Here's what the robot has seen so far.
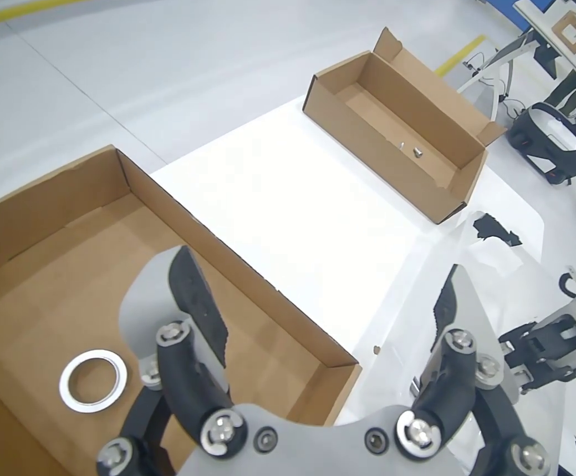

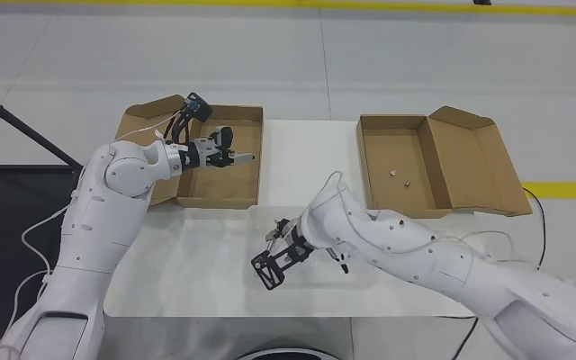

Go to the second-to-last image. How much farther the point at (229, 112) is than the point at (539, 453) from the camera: 1.3 metres.
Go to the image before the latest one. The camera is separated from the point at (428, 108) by 0.5 metres.
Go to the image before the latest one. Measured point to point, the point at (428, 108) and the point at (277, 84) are 1.2 metres apart.
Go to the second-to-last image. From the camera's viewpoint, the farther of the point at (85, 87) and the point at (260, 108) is the point at (260, 108).
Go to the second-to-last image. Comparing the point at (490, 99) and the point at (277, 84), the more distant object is the point at (490, 99).
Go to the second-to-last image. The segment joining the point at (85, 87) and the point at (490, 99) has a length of 3.0 metres.
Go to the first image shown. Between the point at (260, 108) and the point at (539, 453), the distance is 1.6 metres.
